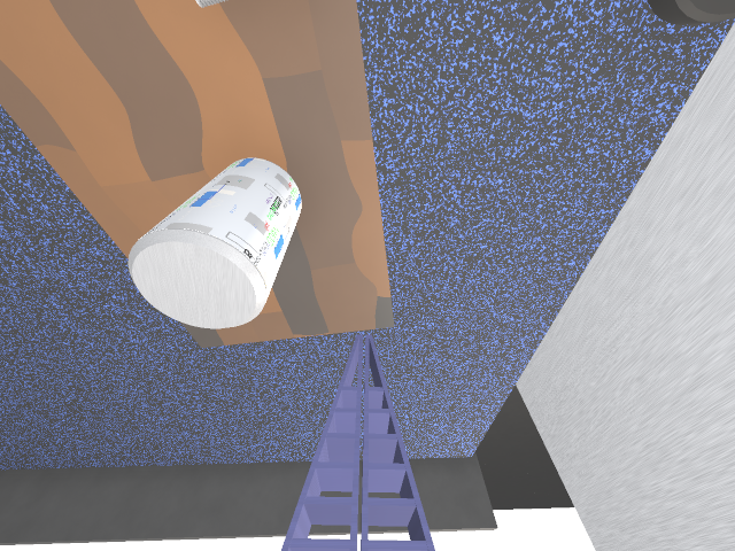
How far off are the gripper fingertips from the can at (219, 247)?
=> roughly 8.0 centimeters
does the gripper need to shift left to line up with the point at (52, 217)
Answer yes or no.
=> yes
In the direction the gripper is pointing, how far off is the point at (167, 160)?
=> roughly 14.2 centimeters
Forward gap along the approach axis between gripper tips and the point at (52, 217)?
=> roughly 14.0 centimeters
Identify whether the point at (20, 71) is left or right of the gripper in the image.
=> left
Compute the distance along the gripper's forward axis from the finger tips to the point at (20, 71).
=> roughly 13.8 centimeters
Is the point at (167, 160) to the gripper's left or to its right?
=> left
